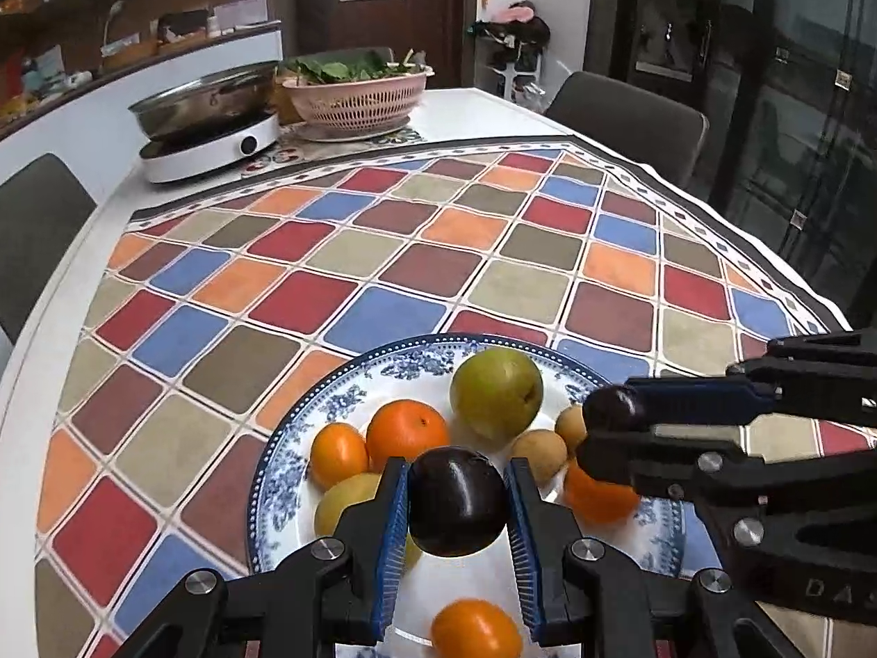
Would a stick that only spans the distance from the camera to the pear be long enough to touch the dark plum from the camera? yes
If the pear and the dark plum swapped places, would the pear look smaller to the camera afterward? no
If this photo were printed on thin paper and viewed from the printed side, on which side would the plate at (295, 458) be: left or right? left
